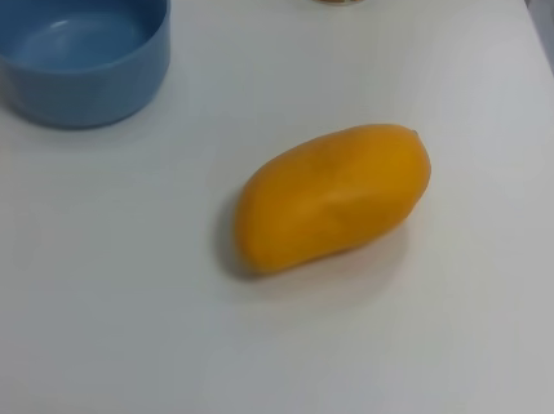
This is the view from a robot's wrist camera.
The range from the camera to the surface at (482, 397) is 38.9 cm.
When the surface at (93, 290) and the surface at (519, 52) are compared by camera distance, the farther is the surface at (519, 52).
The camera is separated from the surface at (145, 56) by 45.4 cm.
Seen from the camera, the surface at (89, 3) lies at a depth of 52.0 cm.
